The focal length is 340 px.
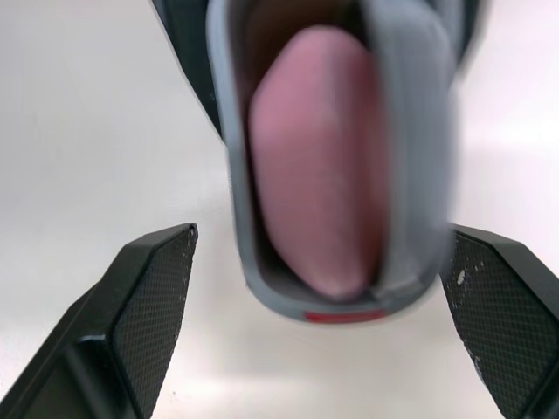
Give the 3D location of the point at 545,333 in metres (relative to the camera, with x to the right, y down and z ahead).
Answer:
(0.046, 0.022, 0.060)

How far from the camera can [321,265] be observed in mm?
66

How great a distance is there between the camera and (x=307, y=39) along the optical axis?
67mm

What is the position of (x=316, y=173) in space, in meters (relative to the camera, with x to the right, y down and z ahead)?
(0.006, -0.007, 0.062)

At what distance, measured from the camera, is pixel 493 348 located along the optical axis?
7.2 centimetres

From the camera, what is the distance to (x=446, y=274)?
0.090m

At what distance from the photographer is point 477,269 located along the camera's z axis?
7.7 centimetres

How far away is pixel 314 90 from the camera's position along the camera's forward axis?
0.207 feet

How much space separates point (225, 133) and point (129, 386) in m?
0.052

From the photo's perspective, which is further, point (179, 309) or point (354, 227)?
point (179, 309)

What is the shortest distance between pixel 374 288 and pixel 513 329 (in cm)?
2.7

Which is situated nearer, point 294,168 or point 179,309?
point 294,168

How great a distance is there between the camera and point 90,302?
0.202ft

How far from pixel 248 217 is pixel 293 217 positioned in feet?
0.040

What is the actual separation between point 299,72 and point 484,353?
0.072 metres

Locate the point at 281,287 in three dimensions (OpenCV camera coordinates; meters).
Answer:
(0.000, 0.016, 0.072)

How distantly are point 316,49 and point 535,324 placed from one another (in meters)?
0.064

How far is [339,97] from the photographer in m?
0.062

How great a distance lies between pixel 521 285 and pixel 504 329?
0.034 feet

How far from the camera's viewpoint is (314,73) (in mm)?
64
